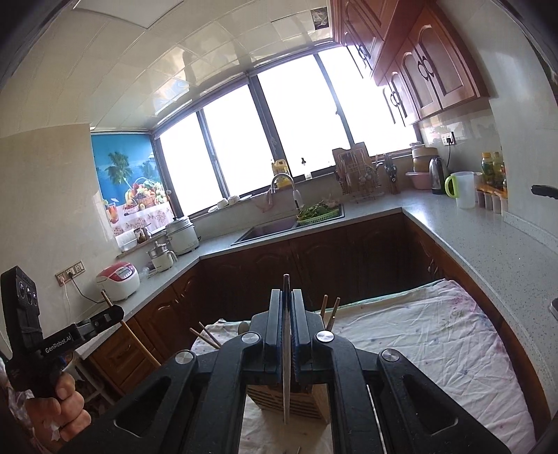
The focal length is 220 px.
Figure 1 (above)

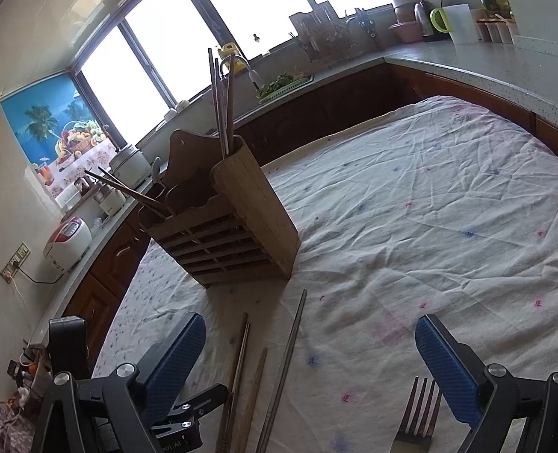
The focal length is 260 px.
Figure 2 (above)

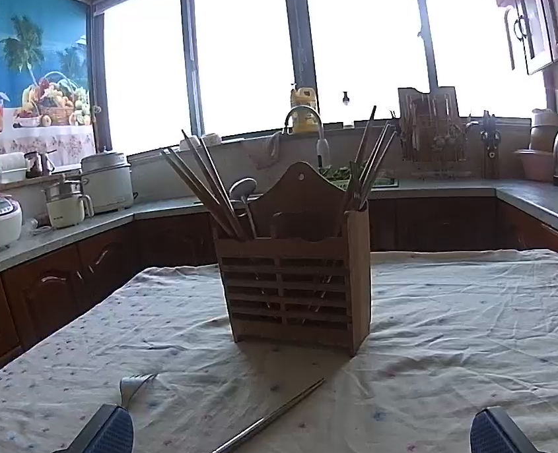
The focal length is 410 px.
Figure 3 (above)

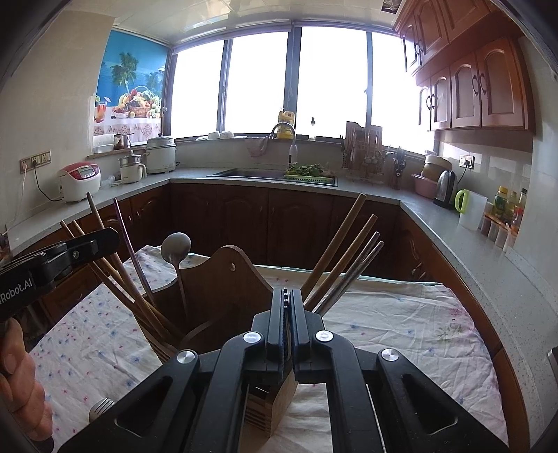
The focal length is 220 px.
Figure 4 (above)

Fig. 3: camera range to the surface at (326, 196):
0.43 m
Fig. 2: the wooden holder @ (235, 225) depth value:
0.24 m
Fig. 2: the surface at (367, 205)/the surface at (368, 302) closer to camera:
The surface at (368, 302)
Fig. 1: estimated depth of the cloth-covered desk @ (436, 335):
0.34 m
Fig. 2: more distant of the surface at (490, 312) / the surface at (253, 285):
The surface at (253, 285)
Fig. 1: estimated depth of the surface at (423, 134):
1.44 m
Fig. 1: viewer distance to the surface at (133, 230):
1.60 m
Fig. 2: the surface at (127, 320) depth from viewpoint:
0.42 m
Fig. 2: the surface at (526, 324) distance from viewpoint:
0.11 m
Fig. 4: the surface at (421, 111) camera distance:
1.17 m
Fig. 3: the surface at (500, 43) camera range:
1.73 m
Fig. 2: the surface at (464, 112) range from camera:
0.33 m
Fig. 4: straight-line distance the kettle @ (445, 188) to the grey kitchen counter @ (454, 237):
0.58 m
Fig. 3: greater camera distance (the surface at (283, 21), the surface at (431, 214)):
The surface at (283, 21)
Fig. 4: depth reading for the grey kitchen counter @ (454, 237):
0.58 m
